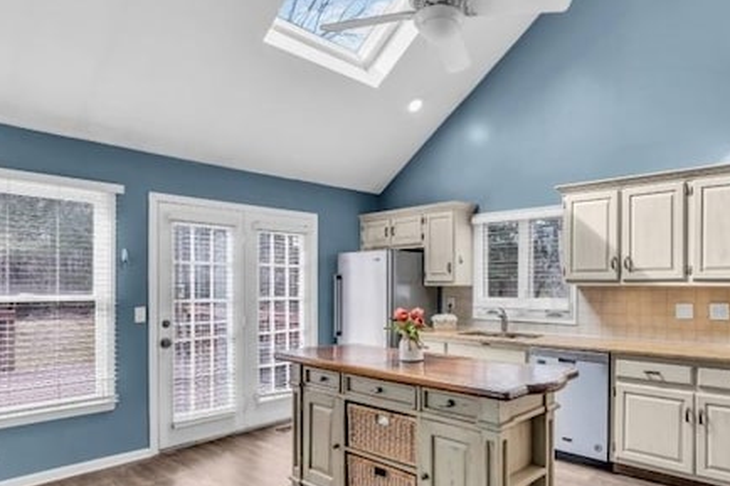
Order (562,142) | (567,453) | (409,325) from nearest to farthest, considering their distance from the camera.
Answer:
(409,325), (567,453), (562,142)

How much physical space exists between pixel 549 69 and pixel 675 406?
10.2 feet

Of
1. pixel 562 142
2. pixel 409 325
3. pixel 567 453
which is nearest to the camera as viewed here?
pixel 409 325

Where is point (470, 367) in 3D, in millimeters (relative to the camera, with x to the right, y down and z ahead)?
(573, 675, 2745)

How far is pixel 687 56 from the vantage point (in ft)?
13.0

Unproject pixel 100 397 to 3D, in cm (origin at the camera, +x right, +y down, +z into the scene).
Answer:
(-204, 121, 417)

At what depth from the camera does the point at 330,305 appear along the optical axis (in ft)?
19.1

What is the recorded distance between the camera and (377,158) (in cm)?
577

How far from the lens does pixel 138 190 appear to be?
451 centimetres

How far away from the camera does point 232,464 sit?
4.10m

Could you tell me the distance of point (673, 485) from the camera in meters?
3.32

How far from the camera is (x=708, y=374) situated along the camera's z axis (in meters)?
3.16

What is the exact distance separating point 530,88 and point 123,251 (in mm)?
3832

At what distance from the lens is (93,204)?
4278 millimetres

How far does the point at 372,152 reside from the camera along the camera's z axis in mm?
5639

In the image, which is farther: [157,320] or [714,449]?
[157,320]

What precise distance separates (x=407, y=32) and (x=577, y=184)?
1.90m

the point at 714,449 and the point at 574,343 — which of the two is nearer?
the point at 714,449

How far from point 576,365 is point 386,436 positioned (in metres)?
1.81

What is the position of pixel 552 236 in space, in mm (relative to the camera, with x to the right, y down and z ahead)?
(1742, -59, 4715)

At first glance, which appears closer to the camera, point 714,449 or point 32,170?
point 714,449

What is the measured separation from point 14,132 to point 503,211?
13.1 feet

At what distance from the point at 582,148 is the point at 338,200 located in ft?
8.69
